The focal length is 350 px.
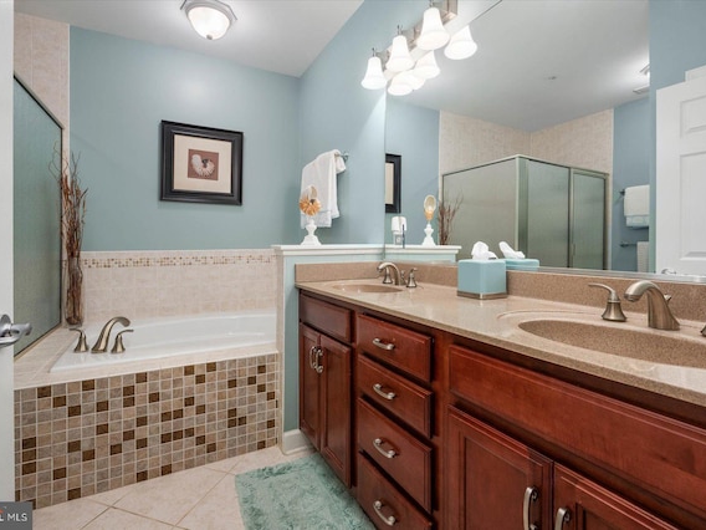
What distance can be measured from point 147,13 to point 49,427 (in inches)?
98.6

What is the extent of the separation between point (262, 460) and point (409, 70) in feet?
7.08

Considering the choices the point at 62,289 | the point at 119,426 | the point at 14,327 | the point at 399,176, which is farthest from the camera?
the point at 62,289

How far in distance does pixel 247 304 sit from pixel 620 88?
2.75 meters

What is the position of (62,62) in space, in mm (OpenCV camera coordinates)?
(-2023, -1408, 2398)

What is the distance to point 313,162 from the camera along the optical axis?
108 inches

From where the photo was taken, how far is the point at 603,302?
109 cm

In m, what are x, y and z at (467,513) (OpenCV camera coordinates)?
(0.27, 0.58, 0.83)

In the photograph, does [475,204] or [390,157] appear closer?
[475,204]

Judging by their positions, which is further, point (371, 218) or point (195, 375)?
point (371, 218)

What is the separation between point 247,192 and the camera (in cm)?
306

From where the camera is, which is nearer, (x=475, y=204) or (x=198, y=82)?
(x=475, y=204)

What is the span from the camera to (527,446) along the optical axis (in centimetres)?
70

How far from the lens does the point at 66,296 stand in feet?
7.75

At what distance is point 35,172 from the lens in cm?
197

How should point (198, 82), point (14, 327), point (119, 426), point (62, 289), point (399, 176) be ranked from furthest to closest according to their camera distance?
1. point (198, 82)
2. point (62, 289)
3. point (399, 176)
4. point (119, 426)
5. point (14, 327)

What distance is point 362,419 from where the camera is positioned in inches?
49.6

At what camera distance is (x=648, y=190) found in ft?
3.39

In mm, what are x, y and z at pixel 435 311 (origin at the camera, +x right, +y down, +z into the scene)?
(245, 138, 1052)

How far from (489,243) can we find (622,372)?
1012 millimetres

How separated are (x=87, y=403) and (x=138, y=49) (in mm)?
2547

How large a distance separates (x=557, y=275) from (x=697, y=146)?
1.59 feet

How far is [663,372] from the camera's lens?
549mm
